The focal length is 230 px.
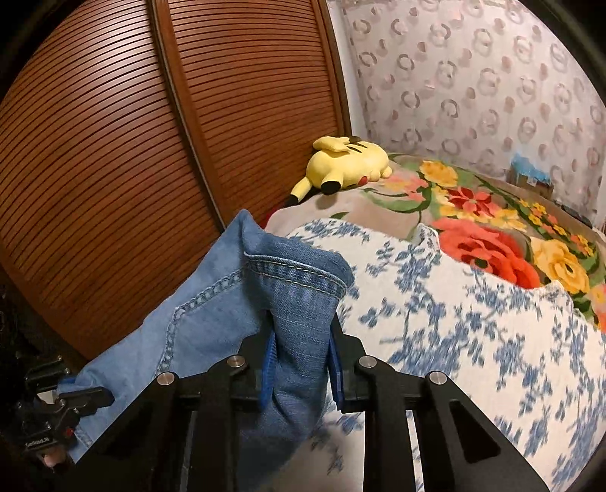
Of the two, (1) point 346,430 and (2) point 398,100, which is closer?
(1) point 346,430

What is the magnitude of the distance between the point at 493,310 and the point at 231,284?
20.9 cm

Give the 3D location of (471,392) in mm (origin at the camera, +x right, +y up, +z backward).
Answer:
(119, -93, -118)

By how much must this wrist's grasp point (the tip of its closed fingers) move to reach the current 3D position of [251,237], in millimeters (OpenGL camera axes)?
(-28, 48, -1)

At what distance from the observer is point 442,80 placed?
1.037 meters

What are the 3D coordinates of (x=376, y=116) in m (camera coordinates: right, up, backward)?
(0.579, 1.106, -1.564)

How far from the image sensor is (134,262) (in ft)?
1.759

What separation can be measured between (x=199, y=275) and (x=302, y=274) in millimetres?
76

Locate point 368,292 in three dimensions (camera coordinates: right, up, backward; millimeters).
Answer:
(58, -29, -206)

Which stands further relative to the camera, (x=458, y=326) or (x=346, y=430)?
(x=458, y=326)

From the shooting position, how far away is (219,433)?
0.158 ft

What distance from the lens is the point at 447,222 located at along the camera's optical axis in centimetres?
65.9

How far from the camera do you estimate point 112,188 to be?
0.428 m

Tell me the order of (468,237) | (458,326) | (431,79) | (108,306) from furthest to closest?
(431,79) > (468,237) > (108,306) > (458,326)

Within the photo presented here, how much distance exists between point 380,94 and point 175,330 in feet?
6.316

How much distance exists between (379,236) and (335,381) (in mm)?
208

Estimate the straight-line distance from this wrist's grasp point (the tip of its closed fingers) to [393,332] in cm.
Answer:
8.4

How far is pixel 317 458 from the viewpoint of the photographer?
11.6 centimetres

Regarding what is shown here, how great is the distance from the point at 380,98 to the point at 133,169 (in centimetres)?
171.2

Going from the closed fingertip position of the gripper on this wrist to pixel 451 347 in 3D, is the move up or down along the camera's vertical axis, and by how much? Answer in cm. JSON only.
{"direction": "down", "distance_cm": 3.0}

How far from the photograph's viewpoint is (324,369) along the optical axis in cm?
9.7

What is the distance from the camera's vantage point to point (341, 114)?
3.013 feet

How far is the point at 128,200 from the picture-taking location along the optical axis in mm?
474

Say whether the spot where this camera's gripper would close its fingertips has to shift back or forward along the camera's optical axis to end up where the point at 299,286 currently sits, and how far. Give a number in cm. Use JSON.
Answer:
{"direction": "back", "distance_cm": 2.9}

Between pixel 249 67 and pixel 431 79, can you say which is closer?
pixel 249 67

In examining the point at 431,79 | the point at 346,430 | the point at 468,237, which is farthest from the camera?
the point at 431,79

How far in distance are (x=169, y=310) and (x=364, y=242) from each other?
7.94 inches
